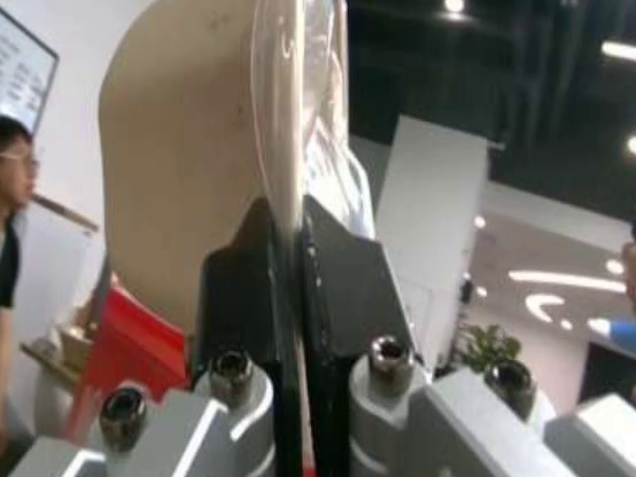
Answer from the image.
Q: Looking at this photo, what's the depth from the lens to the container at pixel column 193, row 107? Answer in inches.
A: 6.7 in.
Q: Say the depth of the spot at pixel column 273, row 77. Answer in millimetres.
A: 138 mm.
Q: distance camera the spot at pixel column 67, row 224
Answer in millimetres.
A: 3305 mm.
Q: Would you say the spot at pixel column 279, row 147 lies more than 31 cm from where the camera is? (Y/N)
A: N.
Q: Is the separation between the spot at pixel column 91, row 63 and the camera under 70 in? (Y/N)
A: N.
